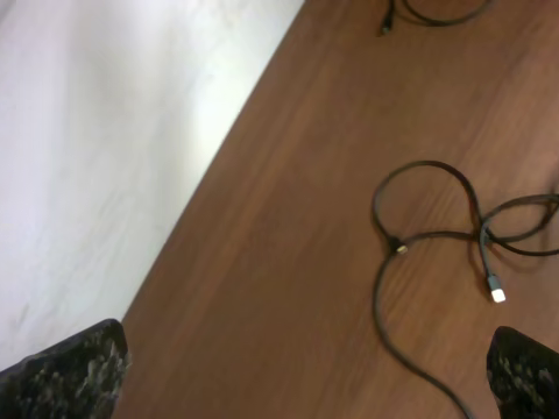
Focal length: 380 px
(1) Along the approach axis only, how far from the fingertips to the plug at 494,284 (cm)? Reply in plain English.
Solution: The fingertips would come level with the plug at 494,284 after a forward move of 30.9cm.
(2) Which way, and how far, should the hand shift sideways to be centered on the plug at 494,284 (cm)? Reply in plain English.
Solution: The off-center distance of the plug at 494,284 from the gripper centerline is 22.2cm to the right.
